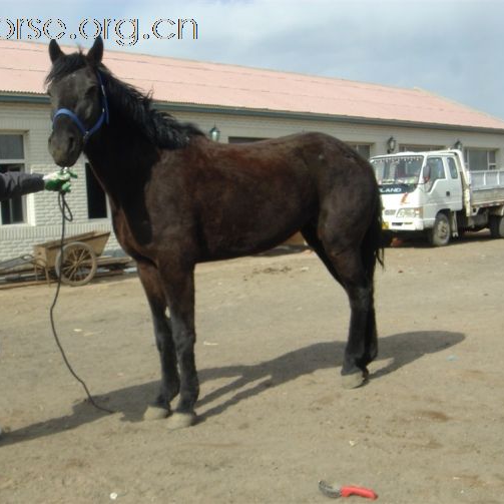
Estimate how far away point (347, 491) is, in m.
3.223
